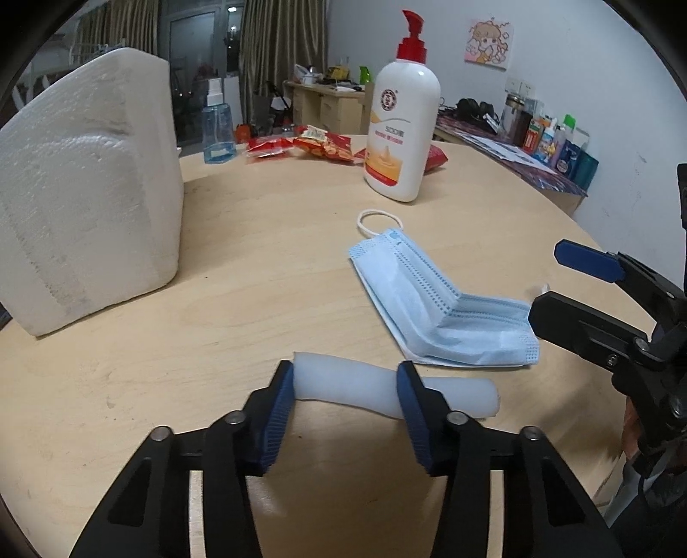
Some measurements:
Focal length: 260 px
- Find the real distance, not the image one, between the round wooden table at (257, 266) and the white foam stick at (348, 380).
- 0.104 m
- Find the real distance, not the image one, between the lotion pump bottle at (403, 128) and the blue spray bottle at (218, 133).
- 0.251 m
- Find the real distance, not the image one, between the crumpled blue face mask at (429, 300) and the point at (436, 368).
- 0.040 m
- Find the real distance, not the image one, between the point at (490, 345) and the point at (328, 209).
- 0.178 m
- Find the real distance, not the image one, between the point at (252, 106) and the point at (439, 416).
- 3.527 m
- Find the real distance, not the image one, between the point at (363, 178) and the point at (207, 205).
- 0.177 m
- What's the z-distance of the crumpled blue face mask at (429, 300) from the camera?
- Depth: 0.127 m.
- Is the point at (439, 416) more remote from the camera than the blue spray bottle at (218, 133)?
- No.
